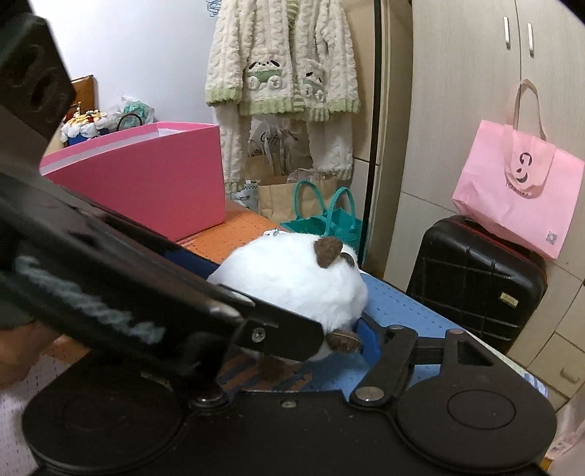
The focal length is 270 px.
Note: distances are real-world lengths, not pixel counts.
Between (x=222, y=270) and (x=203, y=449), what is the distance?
0.093m

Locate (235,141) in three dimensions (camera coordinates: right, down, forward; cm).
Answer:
(-18.7, -40.0, 89.0)

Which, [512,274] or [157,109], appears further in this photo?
[157,109]

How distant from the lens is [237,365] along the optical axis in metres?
0.148

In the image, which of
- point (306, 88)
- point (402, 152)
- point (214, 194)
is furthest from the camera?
point (402, 152)

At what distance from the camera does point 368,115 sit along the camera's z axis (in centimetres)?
95.2

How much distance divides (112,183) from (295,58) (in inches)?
33.78

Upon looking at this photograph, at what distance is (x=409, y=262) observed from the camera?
92.6cm

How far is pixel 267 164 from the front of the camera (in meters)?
1.380

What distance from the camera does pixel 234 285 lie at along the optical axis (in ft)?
0.386

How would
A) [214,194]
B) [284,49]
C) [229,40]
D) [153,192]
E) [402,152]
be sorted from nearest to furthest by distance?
[153,192]
[214,194]
[229,40]
[284,49]
[402,152]

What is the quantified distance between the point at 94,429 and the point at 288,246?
10.5cm

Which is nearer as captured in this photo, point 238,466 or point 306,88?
point 238,466

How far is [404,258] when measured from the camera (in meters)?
0.937

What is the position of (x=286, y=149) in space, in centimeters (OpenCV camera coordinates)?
(-1.2, -55.4, 136.4)

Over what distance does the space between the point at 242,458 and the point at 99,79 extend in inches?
60.79

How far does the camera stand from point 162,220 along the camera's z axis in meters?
0.245

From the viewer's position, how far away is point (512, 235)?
47.2cm

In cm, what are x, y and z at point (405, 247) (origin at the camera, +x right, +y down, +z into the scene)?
(42.2, -2.7, 91.7)

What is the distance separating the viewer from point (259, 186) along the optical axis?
1.054m

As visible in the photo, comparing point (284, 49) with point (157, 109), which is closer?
point (284, 49)

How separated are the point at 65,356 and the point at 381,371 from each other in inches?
7.74

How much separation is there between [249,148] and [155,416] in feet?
4.654
